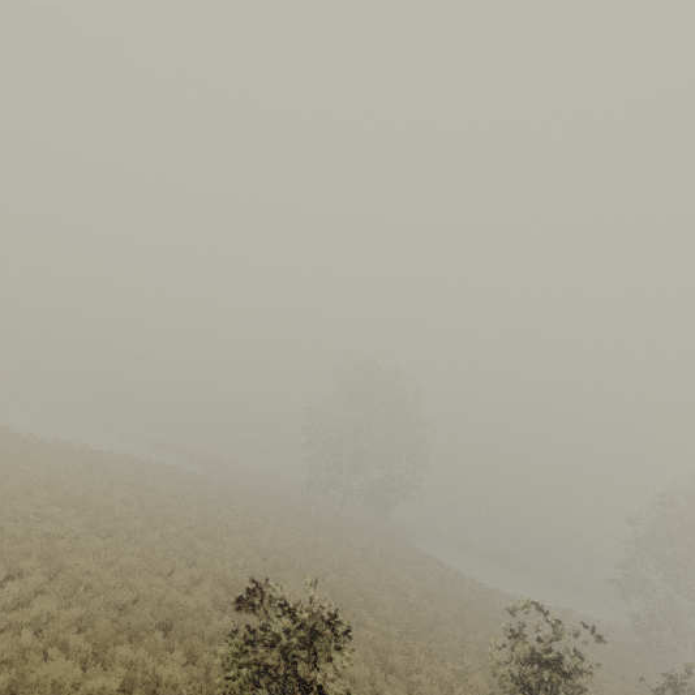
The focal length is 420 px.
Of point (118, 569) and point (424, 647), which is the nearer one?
point (118, 569)

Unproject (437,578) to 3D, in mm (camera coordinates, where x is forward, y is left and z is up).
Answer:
(28783, -6224, -16432)

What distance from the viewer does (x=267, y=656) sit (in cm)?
705

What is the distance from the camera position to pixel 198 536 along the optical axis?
18.3 m

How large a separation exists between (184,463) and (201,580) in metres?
30.8

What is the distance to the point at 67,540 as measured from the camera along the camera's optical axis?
1233 cm

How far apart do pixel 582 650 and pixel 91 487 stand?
94.2ft

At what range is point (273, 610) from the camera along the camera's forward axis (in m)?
7.61

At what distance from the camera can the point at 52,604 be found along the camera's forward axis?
28.5ft

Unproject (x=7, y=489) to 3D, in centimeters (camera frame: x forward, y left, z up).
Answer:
(1500, 1319, -560)

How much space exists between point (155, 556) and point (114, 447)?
86.6ft

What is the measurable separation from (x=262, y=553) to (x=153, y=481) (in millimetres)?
9896

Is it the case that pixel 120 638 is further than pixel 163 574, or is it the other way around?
pixel 163 574

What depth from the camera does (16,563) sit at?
33.0ft

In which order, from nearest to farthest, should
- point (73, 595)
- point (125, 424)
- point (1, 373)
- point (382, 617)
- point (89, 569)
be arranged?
point (73, 595) < point (89, 569) < point (382, 617) < point (125, 424) < point (1, 373)

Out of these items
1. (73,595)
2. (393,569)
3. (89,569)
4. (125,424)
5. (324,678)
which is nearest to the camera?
(324,678)

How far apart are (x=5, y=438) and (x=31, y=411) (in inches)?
824

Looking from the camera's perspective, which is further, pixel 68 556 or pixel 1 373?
pixel 1 373
